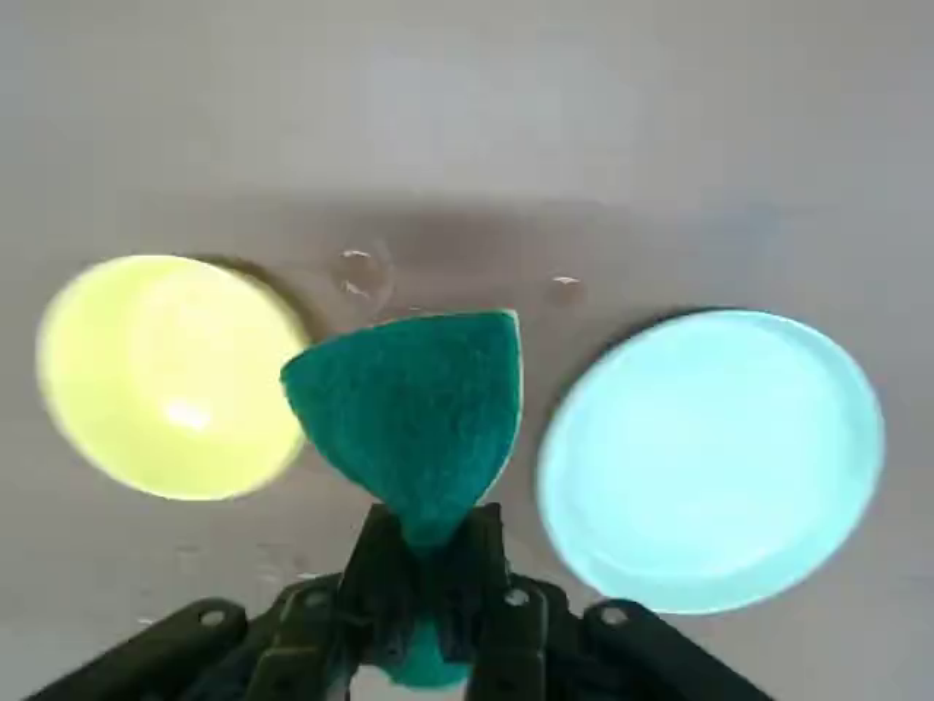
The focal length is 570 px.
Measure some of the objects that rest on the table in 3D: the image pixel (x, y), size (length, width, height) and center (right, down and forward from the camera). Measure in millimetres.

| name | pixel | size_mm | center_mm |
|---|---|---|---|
| yellow bowl | [161, 371] | [115, 111, 43] | [-136, 10, 278] |
| light blue plate | [712, 462] | [179, 176, 17] | [132, 67, 311] |

